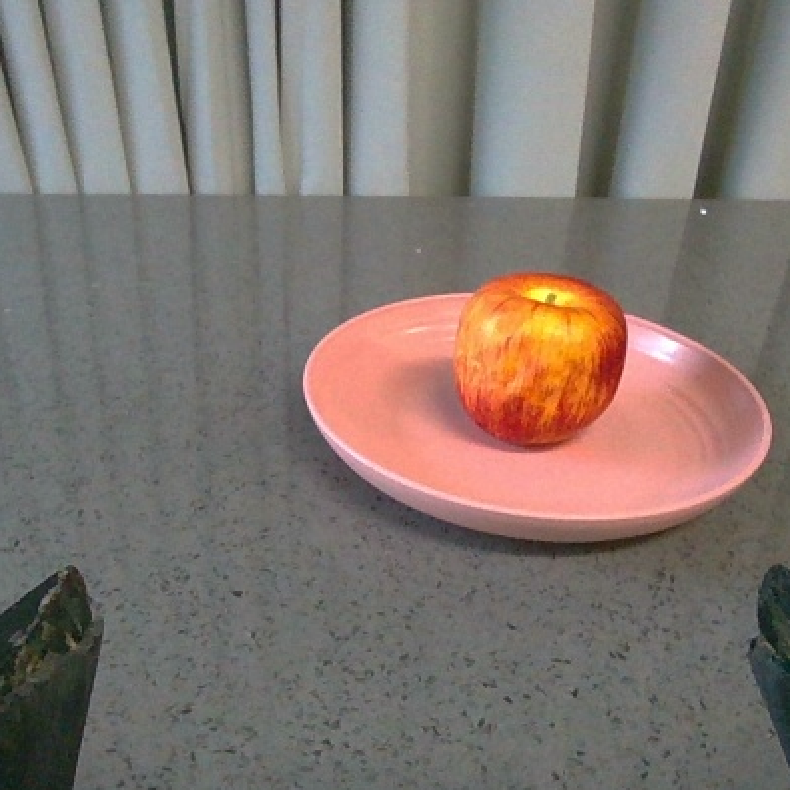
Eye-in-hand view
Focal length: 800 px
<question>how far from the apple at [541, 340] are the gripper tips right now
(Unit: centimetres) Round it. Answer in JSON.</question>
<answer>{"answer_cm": 22}</answer>
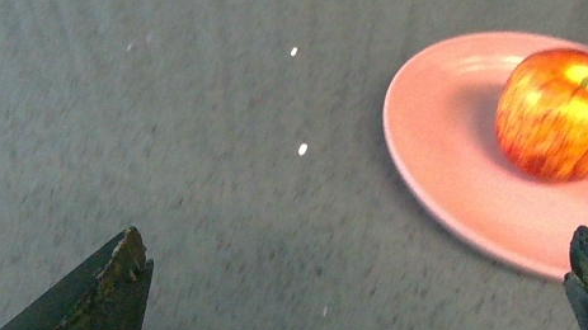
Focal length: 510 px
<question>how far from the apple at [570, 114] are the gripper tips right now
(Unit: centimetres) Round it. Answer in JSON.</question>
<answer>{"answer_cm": 19}</answer>
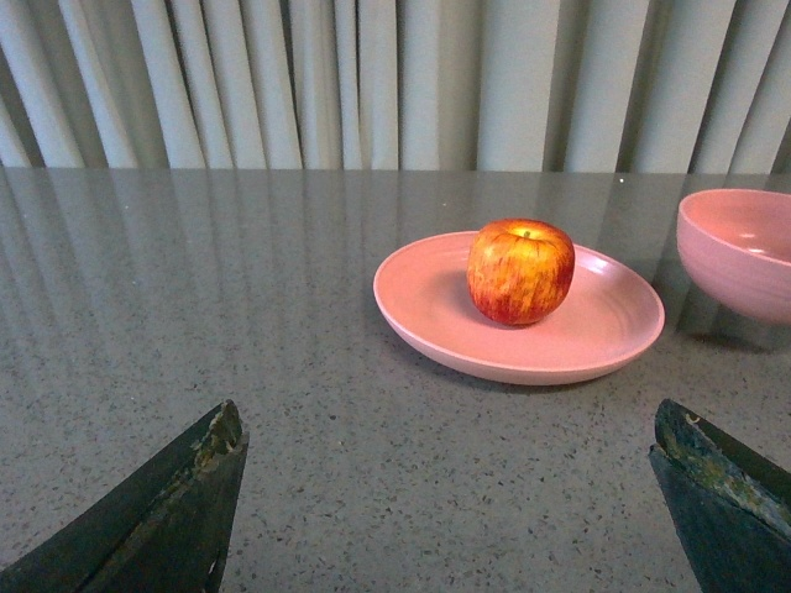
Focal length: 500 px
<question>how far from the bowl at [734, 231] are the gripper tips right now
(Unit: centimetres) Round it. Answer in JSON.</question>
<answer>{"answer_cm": 39}</answer>
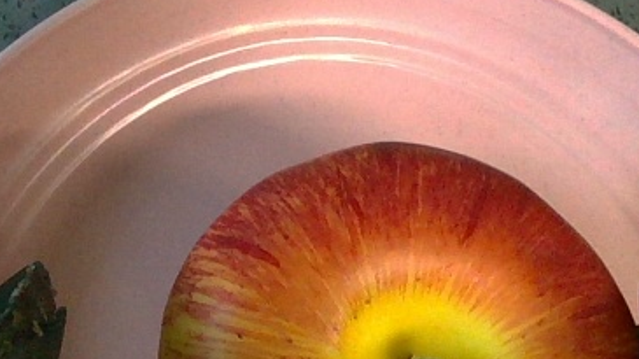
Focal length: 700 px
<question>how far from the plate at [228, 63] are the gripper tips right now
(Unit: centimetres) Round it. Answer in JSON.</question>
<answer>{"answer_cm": 8}</answer>
